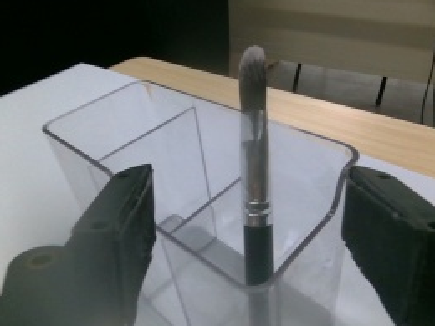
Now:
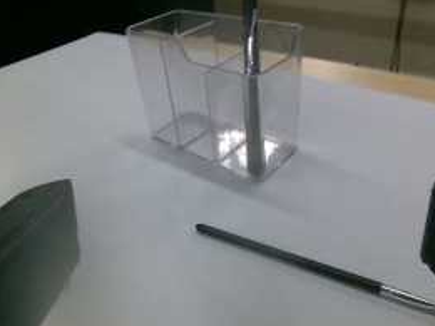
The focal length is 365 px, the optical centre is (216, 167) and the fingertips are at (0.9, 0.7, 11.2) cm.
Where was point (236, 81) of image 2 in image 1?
[232, 295]
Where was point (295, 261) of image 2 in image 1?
out of view
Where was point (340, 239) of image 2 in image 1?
out of view
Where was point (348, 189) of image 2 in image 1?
out of view
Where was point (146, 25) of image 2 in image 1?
[80, 115]
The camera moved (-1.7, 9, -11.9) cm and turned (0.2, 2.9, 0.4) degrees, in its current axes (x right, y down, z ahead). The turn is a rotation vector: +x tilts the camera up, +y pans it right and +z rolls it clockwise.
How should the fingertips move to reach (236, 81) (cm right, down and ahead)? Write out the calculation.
Same point in image 1: (232, 295)
Lens distortion: small
Corrected for the turn = (232, 295) rotated by (-0.2, -2.9, -0.4) degrees = (214, 296)
Shift in y = 296 − 81 = 215 px
Pixels from centre = 296 − 167 = 129 px
Depth = (focal length × move down − pixels from centre × move ahead) / shift = (365 × 9 − 129 × (-11.9)) / 215 = (3285 − (-1535.1)) / 215 = 4820.1 / 215 = 22.4 cm
Right of the camera = (x − centre x) × depth / focal length = (236 − 216) × 22.4 / 365 = 1.2 cm
Down from the camera = (y − centre y) × depth / focal length = (81 − 167) × 22.4 / 365 = -5.3 cm
From the fingertips = (right, down, depth) − fingertips = (1.2, -5.3, 22.4) − (0.9, 0.7, 11.2) = (0.3, -6.0, 11.2) cm
Between the fingers? no
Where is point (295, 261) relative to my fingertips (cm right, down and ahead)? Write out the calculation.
Same point in image 1: out of view, so can't triangulate
Depth by eye ≈ 20.9 cm
Right of the camera = (x − centre x) × depth / focal length = (295 − 216) × 20.9 / 365 = 4.5 cm
Down from the camera = (y − centre y) × depth / focal length = (261 − 167) × 20.9 / 365 = 5.4 cm
From the fingertips = (right, down, depth) − fingertips = (4.5, 5.4, 20.9) − (0.9, 0.7, 11.2) = (3.6, 4.7, 9.7) cm
Between the fingers? no
